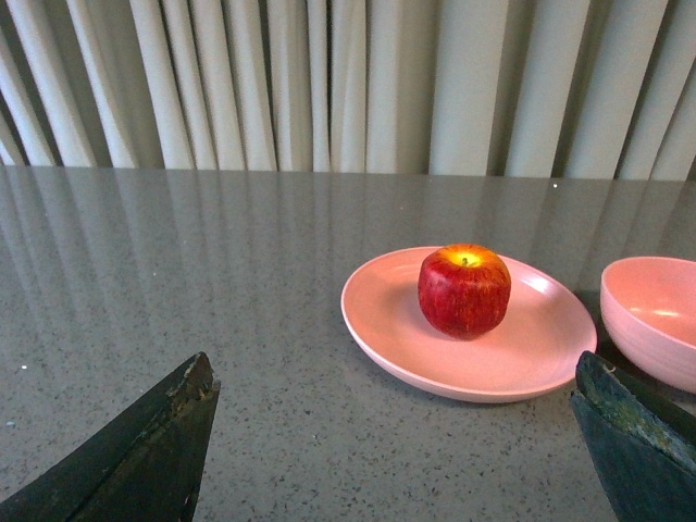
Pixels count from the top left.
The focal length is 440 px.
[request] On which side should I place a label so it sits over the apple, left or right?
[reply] Right
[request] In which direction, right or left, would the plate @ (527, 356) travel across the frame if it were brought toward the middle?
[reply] Left
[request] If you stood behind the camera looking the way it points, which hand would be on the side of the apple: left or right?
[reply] Right
